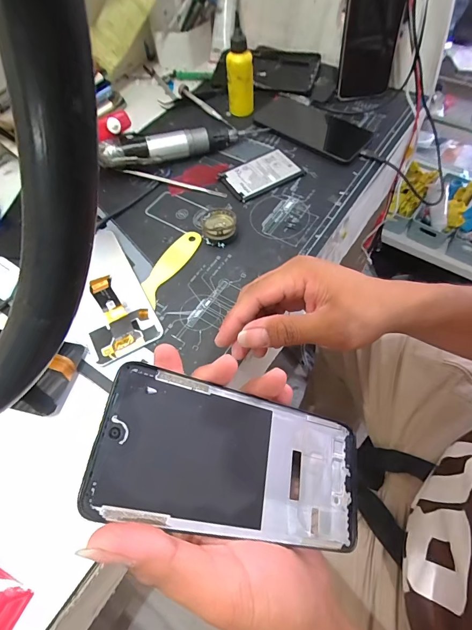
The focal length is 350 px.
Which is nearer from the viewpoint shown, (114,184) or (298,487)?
(298,487)

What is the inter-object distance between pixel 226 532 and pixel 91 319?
9.96 inches

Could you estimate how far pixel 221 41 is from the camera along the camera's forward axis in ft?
1.84

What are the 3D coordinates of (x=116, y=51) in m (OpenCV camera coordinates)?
(-0.171, -0.377, 0.504)

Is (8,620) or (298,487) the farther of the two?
(8,620)

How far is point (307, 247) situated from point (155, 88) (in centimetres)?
39.0

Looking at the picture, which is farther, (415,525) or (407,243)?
(407,243)

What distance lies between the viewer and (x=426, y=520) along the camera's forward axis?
0.33m

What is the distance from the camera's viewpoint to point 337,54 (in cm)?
53.9

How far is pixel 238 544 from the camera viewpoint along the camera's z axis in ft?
0.57

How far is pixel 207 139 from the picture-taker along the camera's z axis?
1.513 feet

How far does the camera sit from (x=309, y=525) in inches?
7.99

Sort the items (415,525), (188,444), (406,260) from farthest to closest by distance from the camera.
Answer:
(406,260) > (415,525) > (188,444)

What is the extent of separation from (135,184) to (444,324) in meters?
0.40

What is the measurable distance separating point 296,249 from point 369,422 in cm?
31.6

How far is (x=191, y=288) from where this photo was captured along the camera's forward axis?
1.244 feet

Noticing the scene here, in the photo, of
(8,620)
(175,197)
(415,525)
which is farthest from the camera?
(175,197)

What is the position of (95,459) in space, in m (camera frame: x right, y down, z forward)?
(-0.066, 0.067, 0.164)

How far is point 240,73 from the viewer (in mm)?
469

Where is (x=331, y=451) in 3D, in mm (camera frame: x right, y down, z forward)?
(63, 89, 230)

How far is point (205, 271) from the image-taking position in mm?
389

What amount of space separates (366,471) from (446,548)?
299mm

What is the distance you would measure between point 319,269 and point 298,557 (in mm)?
183
